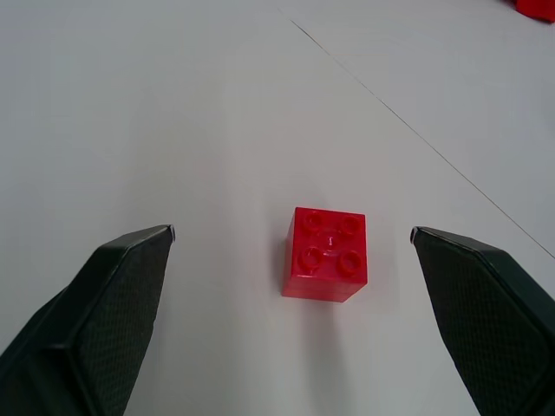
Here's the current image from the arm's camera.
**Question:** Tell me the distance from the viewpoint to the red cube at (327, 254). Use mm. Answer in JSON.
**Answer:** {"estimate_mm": 132}

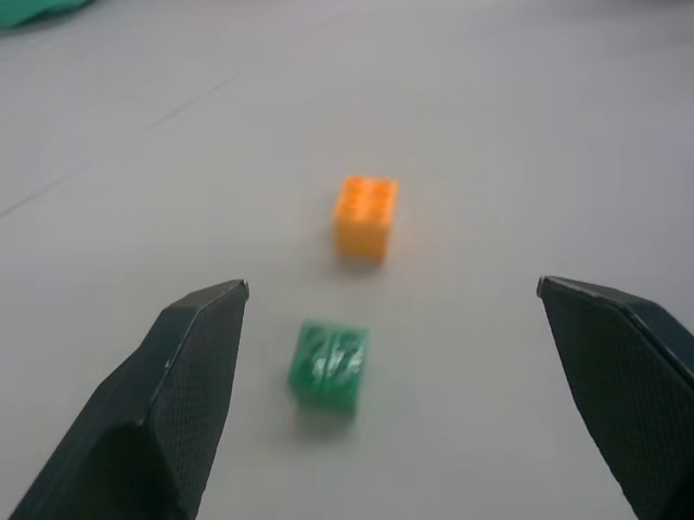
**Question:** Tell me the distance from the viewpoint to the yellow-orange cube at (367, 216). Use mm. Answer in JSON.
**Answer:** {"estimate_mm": 228}

